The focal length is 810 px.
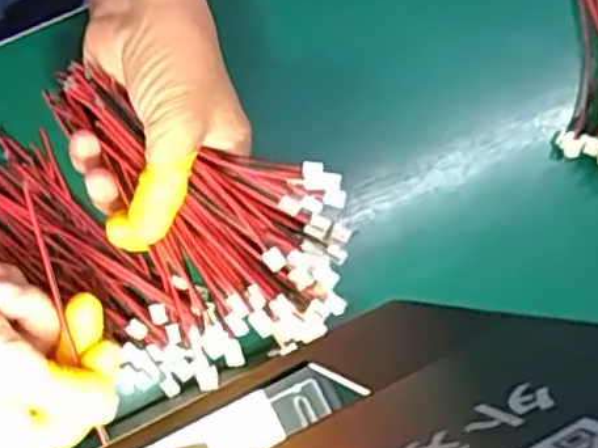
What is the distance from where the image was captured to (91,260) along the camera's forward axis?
1.227ft

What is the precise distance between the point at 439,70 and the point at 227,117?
0.460 feet

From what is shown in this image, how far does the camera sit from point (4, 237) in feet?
1.21

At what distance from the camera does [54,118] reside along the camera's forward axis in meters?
0.38

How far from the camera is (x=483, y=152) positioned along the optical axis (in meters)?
0.44

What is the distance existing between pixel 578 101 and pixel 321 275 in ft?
0.63

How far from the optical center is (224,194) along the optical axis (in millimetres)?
346

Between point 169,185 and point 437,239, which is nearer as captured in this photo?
point 169,185

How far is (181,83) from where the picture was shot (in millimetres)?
319

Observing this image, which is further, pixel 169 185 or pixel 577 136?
pixel 577 136

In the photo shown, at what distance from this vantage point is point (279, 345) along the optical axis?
33.8cm

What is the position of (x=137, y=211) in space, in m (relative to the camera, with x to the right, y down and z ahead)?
(-0.066, -0.005, 0.326)

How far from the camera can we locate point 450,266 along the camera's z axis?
0.43 meters

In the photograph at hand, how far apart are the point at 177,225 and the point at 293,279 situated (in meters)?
0.05

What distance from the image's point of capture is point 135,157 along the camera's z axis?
1.122 feet

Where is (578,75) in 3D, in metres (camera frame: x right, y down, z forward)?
(0.142, -0.078, 0.451)

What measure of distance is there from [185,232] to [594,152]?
22.6 centimetres

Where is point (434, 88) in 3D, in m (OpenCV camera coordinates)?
(0.068, -0.071, 0.434)

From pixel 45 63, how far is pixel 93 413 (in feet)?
0.57

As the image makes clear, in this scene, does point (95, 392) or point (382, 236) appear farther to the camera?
point (382, 236)

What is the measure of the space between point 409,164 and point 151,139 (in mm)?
157
